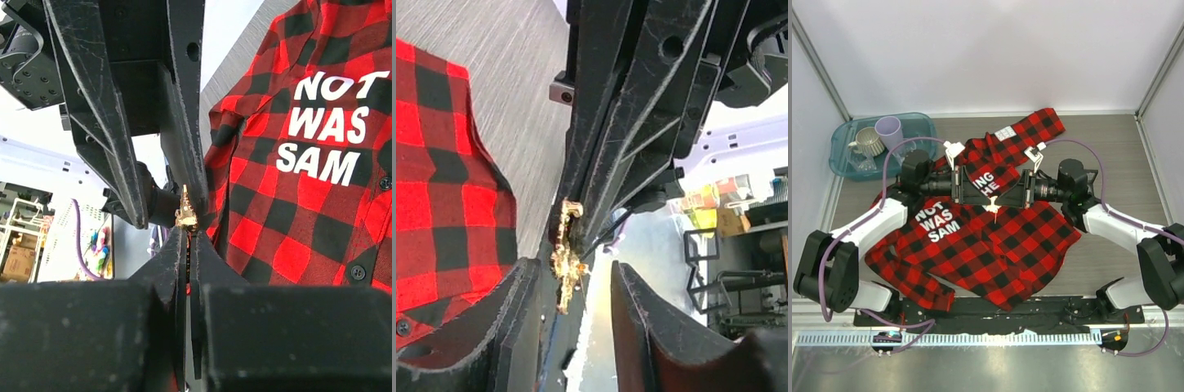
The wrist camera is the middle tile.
The brooch near (564, 259) sits 0.006 meters from the gripper's fingertips.
